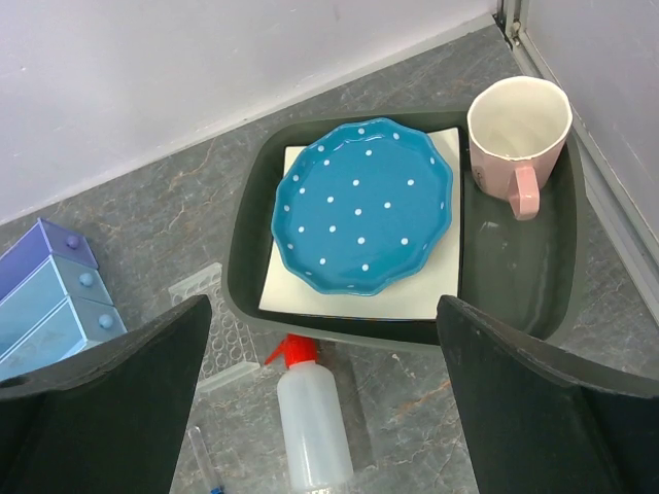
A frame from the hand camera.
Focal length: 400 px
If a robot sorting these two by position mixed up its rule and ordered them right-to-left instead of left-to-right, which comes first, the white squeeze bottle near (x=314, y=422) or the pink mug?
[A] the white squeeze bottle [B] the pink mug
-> B
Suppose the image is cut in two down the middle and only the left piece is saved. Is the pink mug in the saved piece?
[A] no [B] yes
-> A
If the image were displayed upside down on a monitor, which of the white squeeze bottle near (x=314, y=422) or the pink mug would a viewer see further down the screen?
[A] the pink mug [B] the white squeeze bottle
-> A
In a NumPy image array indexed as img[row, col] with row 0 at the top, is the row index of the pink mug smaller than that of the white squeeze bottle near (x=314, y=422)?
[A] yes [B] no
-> A
